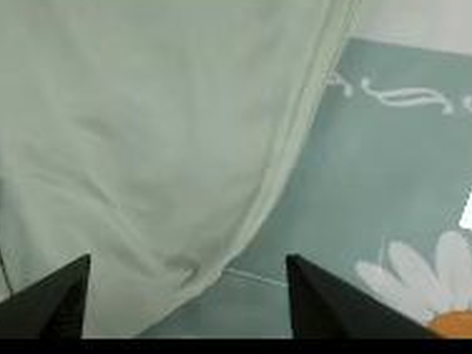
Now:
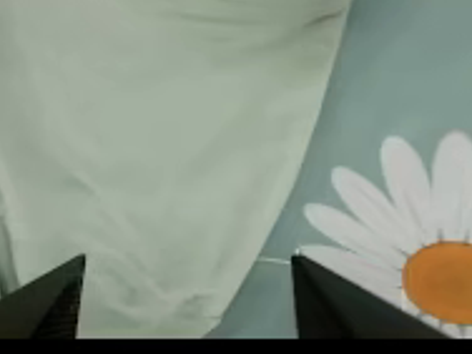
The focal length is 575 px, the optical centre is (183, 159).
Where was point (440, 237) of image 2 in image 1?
[469, 307]
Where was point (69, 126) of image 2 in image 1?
[150, 157]
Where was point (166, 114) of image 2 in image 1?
[250, 168]
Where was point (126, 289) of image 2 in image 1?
[170, 292]
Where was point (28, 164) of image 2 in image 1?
[100, 178]
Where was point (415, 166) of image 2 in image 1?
[464, 253]
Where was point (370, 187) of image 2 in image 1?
[420, 259]
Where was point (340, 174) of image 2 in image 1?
[396, 245]
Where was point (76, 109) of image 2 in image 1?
[162, 146]
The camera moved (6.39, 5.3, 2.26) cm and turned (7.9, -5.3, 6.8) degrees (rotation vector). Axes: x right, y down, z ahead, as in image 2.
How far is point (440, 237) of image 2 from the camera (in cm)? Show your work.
In image 1: (469, 307)
Lens distortion: small
Without the rotation = (469, 307) rotated by (-7.9, 5.3, -6.8) degrees = (576, 363)
Disparity in x = 576 - 440 = 136 px
Pixels from centre = 576 - 183 = 393 px
Depth = (focal length * move right - pixels from centre * move ahead) / disparity = (575 * 6.39 - 393 * 2.26) / 136 = (3674.25 - 888.18) / 136 = 2786.07 / 136 = 20.5 cm
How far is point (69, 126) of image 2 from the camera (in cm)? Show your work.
In image 1: (150, 157)
Lens distortion: small
Without the rotation = (150, 157) rotated by (-7.9, 5.3, -6.8) degrees = (208, 237)
Disparity in x = 208 - 69 = 139 px
Pixels from centre = 208 - 183 = 25 px
Depth = (focal length * move right - pixels from centre * move ahead) / disparity = (575 * 6.39 - 25 * 2.26) / 139 = (3674.25 - 56.5) / 139 = 3617.75 / 139 = 26.0 cm
